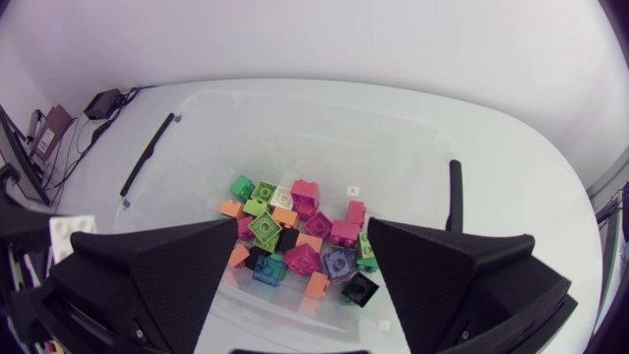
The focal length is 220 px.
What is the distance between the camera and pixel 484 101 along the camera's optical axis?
0.405 metres

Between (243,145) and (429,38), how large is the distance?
400 millimetres

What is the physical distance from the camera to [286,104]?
207mm

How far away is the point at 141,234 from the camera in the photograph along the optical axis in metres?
0.050

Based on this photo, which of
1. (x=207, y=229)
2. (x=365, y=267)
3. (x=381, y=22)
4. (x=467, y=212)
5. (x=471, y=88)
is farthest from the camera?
(x=471, y=88)

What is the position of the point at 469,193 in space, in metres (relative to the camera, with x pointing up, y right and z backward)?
(-0.046, 0.277, -0.303)

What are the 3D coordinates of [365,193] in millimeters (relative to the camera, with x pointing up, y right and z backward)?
(-36, 78, -284)

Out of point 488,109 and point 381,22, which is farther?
point 488,109

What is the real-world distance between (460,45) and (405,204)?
36.2cm

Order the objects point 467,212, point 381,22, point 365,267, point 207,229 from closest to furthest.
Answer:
point 207,229
point 365,267
point 467,212
point 381,22

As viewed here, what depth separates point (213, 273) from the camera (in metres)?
0.074

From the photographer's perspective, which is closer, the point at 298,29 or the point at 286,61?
the point at 298,29

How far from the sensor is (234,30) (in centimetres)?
42.7

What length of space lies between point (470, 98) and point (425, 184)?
1.359 feet

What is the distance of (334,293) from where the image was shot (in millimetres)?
258

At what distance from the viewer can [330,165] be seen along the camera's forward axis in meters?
0.258

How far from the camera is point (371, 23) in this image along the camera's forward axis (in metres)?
0.354

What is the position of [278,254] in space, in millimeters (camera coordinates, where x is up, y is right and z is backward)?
(-114, -35, -271)

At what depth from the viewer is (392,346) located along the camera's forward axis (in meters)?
0.205

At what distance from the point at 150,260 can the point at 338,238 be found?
0.753ft

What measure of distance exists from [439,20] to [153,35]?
704 millimetres

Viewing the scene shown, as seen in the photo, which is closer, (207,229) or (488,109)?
(207,229)

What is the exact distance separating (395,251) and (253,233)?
0.777ft
